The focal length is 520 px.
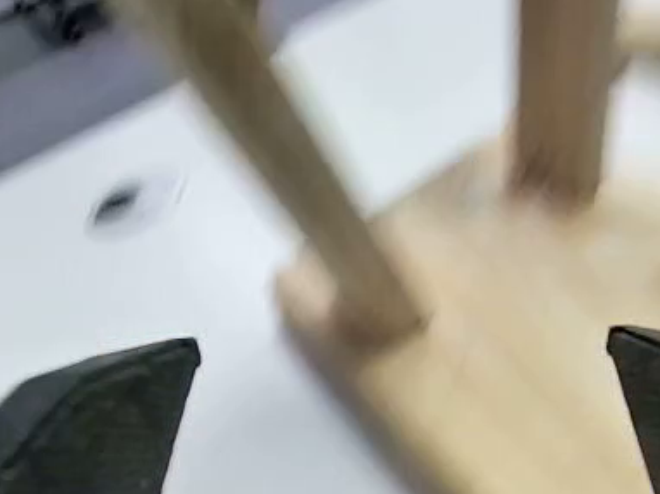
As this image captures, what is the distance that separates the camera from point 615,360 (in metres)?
0.092

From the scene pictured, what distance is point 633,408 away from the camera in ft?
0.281

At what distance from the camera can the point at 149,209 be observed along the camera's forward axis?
13.21 inches

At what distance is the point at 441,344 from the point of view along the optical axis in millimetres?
192

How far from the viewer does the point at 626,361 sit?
88mm

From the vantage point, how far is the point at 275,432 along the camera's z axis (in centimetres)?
19.3

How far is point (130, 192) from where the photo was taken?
0.357 meters

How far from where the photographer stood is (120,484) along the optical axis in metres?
0.071

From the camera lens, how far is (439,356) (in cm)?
18.8
